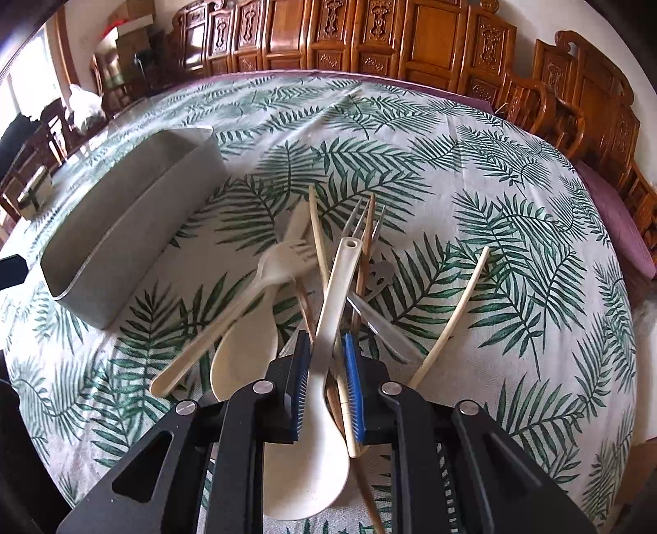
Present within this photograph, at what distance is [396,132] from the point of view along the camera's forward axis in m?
0.283

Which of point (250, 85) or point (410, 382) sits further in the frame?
point (250, 85)

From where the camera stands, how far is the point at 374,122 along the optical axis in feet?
0.976

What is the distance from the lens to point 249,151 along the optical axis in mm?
260

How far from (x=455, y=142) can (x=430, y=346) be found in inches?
11.29

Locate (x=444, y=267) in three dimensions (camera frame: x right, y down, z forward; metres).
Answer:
(0.087, -0.008, 0.172)

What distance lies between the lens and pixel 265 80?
0.456 metres

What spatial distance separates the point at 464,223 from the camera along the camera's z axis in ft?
0.641

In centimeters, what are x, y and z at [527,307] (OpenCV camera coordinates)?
(15.7, 2.3, 15.2)

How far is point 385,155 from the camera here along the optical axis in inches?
9.80

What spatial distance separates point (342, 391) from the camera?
0.116 m

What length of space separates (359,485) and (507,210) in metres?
0.269

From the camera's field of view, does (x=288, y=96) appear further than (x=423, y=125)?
Yes

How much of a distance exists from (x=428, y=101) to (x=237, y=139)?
14.19 inches

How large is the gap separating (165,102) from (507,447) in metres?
0.864

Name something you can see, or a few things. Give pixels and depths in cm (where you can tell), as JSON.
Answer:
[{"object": "cream fork", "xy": [246, 296], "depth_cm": 15.4}, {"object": "empty grey tray", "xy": [123, 230], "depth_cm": 13.8}, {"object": "large cream spoon", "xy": [316, 452]}, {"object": "metal fork", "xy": [361, 222], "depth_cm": 18.6}]

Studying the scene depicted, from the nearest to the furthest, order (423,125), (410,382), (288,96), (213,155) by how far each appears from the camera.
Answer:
(410,382)
(213,155)
(423,125)
(288,96)

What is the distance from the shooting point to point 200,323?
0.498 feet
